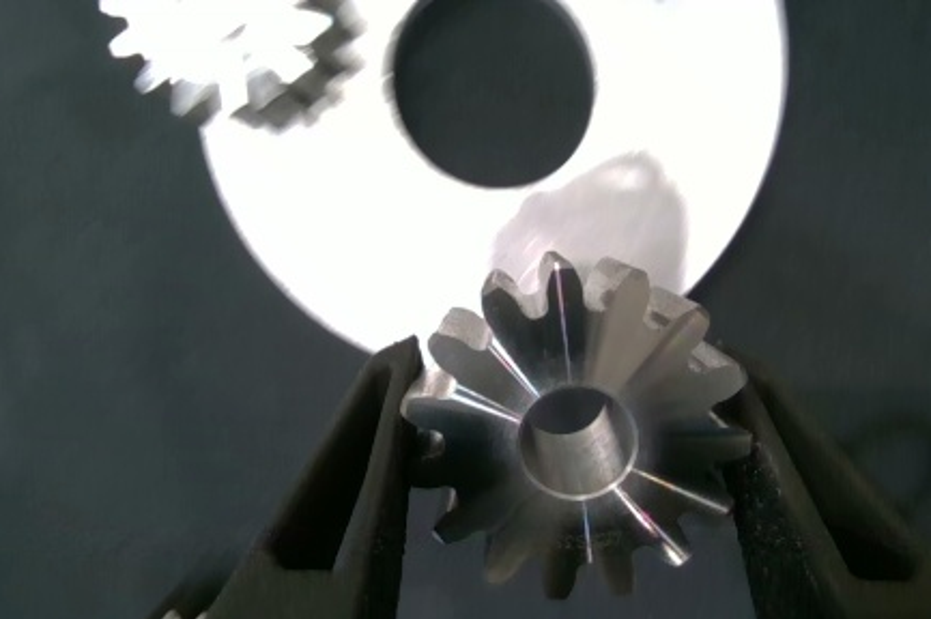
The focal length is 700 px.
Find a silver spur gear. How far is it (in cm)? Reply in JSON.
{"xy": [568, 443], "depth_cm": 10.3}
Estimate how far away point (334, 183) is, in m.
0.17
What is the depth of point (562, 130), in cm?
17.2
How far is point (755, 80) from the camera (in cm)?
16.9
